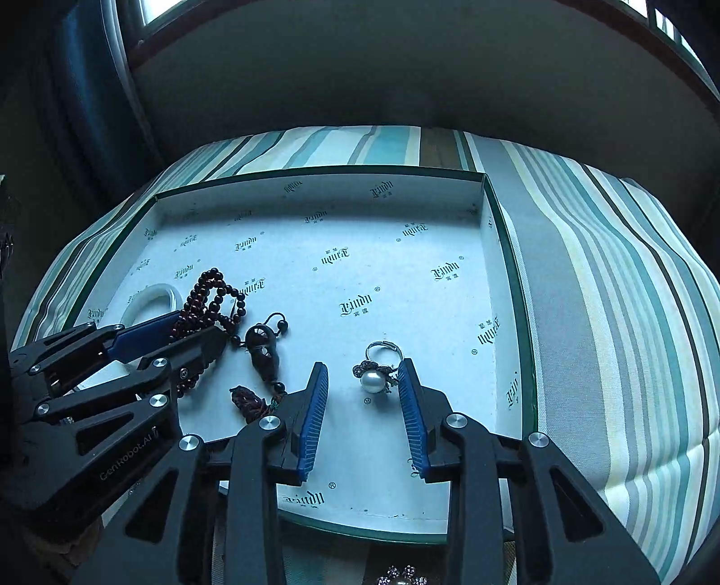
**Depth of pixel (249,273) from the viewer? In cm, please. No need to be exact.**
Close to 18 centimetres.

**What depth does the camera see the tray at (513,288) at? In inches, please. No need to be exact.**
The camera is 5 inches from the tray at (513,288).

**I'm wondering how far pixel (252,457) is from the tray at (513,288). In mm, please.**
About 128 millimetres.

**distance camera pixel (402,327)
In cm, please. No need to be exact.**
About 15 centimetres.

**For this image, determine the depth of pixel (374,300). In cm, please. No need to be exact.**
16 centimetres.

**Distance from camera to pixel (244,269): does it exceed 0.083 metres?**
Yes

